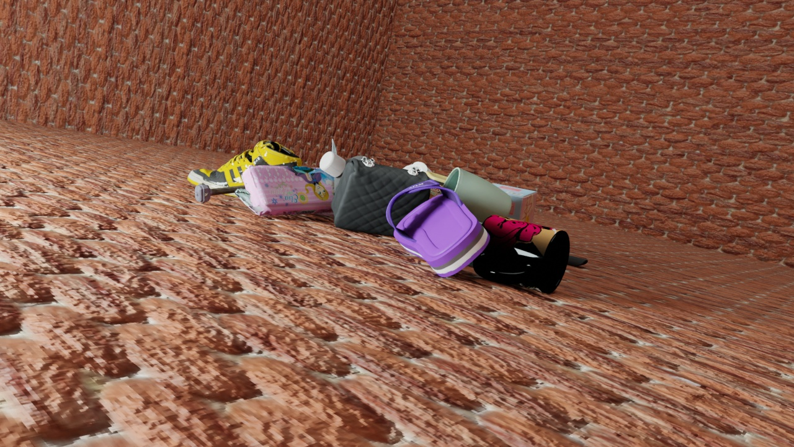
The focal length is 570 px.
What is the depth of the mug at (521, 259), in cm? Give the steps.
Edges: (474, 259), (562, 278)
Real size across the view ≈ 11.5 cm
Apparent size = √((562 − 474)² + (278 − 259)²) = 90 px
Distance = focal length × real size / apparent size = 570 × 11.5 / 90 = 72.8 cm
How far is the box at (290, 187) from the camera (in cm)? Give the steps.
Edges: (236, 191), (334, 191)
Real size across the view ≈ 17.4 cm
Apparent size = 334 − 236 = 98 px
Distance = focal length × real size / apparent size = 570 × 17.4 / 98 = 101.2 cm
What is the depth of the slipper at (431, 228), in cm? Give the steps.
Edges: (403, 189), (466, 266)
Real size across the view ≈ 13.7 cm
Apparent size = √((466 − 403)² + (266 − 189)²) = 99 px
Distance = focal length × real size / apparent size = 570 × 13.7 / 99 = 78.9 cm
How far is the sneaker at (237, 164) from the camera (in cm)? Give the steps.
Edges: (192, 185), (290, 149)
Real size across the view ≈ 20.9 cm
Apparent size = √((290 − 192)² + (185 − 149)²) = 104 px
Distance = focal length × real size / apparent size = 570 × 20.9 / 104 = 114.5 cm
